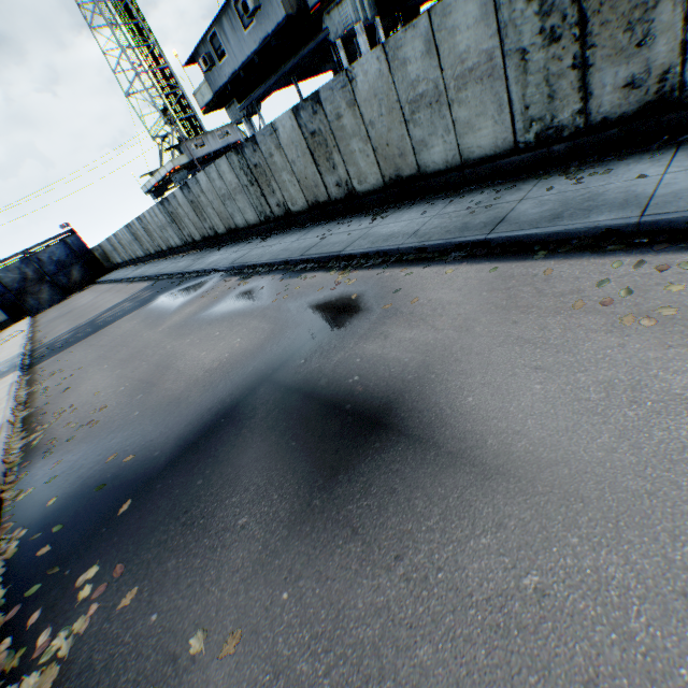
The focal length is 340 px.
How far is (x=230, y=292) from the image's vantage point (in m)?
10.4

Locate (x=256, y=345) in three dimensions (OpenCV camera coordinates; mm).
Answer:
(-1627, 30, 6387)

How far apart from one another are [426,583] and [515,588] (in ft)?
1.71

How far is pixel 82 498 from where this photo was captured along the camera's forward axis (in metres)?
4.63

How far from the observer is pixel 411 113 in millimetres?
8109

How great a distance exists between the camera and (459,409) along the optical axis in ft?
10.6

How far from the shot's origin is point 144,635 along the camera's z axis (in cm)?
269

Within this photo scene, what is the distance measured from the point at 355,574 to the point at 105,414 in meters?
6.36

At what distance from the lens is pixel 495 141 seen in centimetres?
734

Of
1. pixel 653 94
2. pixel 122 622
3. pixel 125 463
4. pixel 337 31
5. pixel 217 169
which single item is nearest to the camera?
pixel 122 622

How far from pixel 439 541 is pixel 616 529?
3.42 ft

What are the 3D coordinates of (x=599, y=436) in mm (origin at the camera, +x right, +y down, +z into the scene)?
(1847, 673, 2488)

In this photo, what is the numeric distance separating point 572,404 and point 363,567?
6.73 feet

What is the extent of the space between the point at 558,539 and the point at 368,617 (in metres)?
1.28

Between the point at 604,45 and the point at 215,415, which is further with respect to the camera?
the point at 604,45

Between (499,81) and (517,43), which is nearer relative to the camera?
(517,43)

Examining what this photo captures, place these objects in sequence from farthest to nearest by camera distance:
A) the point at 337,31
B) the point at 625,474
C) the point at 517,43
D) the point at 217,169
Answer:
the point at 217,169 > the point at 337,31 > the point at 517,43 > the point at 625,474

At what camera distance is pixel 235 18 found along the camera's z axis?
1382cm

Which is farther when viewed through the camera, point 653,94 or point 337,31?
point 337,31

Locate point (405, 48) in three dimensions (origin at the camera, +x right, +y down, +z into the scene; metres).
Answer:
(1.32, -6.30, 7.35)

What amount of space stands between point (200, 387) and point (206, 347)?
1.69 m

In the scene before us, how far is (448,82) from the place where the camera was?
721 centimetres

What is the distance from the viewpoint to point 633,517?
2029 mm
